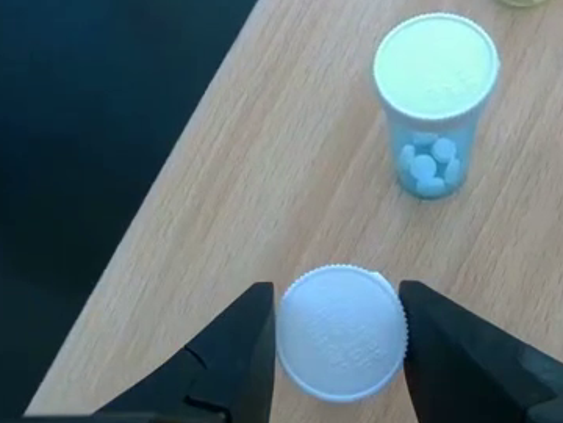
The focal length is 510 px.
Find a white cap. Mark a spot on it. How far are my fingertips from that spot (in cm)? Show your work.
Where the fingertips would meet: pixel (348, 309), depth: about 10.9 cm
White cap: pixel (340, 317), depth: about 10.8 cm
Forward = object depth - fingertip depth = 10.8 - 10.9 = -0.1 cm
Right of the fingertips: about -0.2 cm
Down from the fingertips: about 0.1 cm
Total distance = sqrt(forward^2 + right^2 + down^2) = sqrt((-0.1)^2 + (-0.2)^2 + 0.1^2) = 0.2 cm
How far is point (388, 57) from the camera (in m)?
0.114
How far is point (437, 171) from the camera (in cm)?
15.1
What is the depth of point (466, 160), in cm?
15.6
